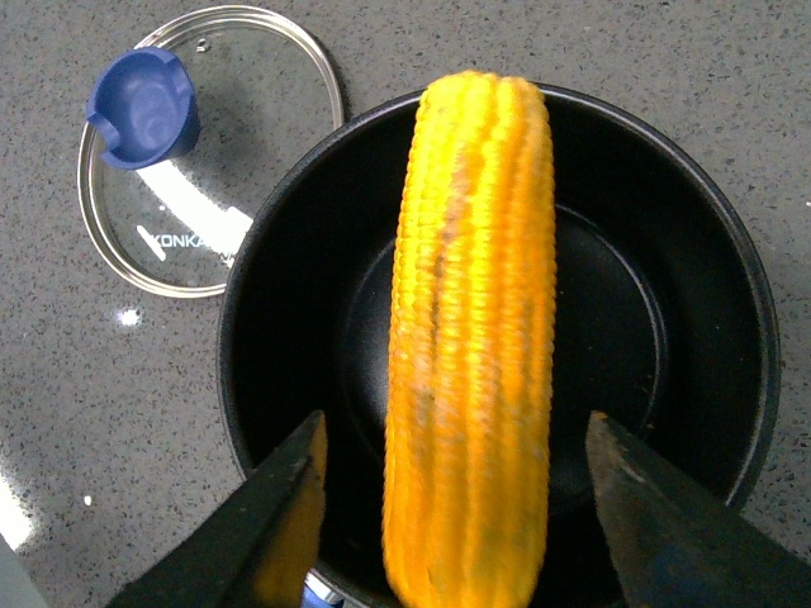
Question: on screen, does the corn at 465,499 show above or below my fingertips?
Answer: below

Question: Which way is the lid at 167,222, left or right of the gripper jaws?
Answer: left

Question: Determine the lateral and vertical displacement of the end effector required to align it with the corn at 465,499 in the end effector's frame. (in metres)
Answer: 0.006 right; 0.029 down

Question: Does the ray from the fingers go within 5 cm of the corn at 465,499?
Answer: yes

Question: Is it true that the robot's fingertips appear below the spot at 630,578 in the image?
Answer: no

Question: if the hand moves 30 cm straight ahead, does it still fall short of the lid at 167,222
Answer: no

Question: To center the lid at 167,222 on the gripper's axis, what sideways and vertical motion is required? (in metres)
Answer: 0.146 left; 0.031 down

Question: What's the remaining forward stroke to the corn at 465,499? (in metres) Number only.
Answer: 0.005

